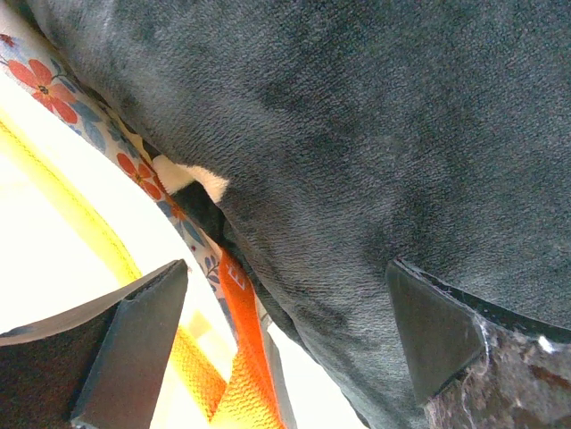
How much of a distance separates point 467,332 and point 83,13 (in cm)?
19.1

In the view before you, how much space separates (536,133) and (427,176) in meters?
0.038

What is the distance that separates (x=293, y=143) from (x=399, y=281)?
2.62 inches

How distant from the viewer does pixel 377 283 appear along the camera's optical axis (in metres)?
0.158

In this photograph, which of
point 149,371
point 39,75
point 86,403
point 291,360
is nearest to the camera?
point 86,403

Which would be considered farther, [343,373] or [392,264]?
[343,373]

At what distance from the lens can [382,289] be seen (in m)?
0.159

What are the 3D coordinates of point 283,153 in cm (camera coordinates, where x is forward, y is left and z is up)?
(14.4, 0.2, 2.7)

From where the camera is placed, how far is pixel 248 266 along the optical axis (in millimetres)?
294

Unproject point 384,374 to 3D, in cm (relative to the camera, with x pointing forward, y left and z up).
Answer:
(19.5, -5.4, -8.7)

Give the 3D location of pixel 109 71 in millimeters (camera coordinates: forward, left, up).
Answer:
(166, 86, 71)

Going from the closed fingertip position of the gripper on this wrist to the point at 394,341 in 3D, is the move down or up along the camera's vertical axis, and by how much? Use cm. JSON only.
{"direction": "down", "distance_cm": 4.3}

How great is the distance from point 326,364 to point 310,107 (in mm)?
193

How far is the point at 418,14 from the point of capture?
4.37 inches

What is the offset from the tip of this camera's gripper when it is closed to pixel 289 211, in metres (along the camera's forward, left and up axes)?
(0.012, -0.001, 0.022)

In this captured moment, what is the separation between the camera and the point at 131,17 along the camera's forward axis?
13.9 cm

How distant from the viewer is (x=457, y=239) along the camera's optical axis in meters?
0.137

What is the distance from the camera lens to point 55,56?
22.3 cm

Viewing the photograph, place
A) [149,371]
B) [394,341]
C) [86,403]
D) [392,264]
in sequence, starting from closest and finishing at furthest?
[86,403], [149,371], [392,264], [394,341]

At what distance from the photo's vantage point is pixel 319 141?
0.443 ft

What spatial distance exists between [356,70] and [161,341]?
117mm

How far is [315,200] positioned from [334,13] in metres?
0.070

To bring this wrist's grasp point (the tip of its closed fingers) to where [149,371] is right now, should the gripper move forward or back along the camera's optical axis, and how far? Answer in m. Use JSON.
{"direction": "back", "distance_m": 0.035}

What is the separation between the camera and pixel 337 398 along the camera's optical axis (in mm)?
414

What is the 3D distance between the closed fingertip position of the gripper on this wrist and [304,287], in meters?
0.045

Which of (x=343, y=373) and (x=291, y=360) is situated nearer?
(x=343, y=373)
